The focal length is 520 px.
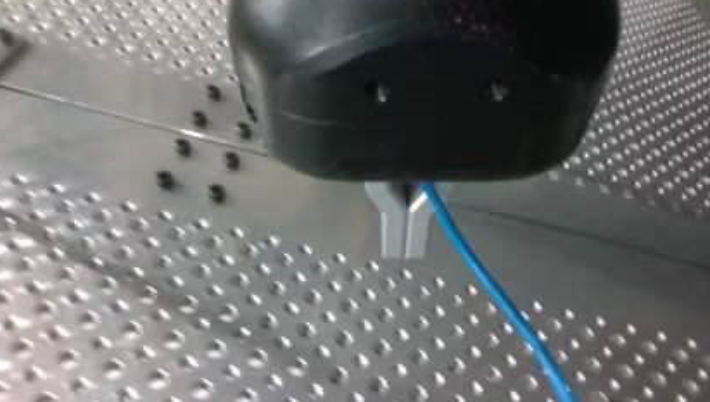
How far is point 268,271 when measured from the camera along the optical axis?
286 millimetres

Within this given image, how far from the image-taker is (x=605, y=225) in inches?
14.60

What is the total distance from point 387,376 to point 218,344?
8.4cm

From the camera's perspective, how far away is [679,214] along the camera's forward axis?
1.303ft

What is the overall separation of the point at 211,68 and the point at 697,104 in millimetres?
468

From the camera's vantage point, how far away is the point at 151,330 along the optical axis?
25.0 centimetres

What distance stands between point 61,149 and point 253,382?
0.183 metres

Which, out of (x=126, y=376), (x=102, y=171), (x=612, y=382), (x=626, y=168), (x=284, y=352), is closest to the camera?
(x=126, y=376)

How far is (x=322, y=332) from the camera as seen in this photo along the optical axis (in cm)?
26.8

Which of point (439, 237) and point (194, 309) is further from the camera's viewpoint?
point (439, 237)

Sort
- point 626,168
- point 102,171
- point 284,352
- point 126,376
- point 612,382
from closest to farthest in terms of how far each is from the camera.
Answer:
point 126,376 < point 284,352 < point 612,382 < point 102,171 < point 626,168

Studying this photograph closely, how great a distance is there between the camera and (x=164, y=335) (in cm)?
25.0

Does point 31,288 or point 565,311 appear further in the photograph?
point 565,311

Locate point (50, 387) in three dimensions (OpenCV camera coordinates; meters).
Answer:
(-0.129, 0.079, 0.224)

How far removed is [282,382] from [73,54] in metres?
0.277

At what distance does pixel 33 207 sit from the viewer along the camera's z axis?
0.925ft

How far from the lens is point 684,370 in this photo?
300mm

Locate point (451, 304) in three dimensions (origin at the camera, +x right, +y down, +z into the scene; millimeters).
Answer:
(55, 59, 299)

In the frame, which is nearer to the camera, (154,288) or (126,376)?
(126,376)

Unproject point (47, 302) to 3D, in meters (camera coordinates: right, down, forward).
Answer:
(-0.144, 0.048, 0.249)

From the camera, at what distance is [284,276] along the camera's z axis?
286 millimetres

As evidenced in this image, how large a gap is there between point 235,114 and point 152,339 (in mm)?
173

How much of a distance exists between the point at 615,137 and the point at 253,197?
0.320 m
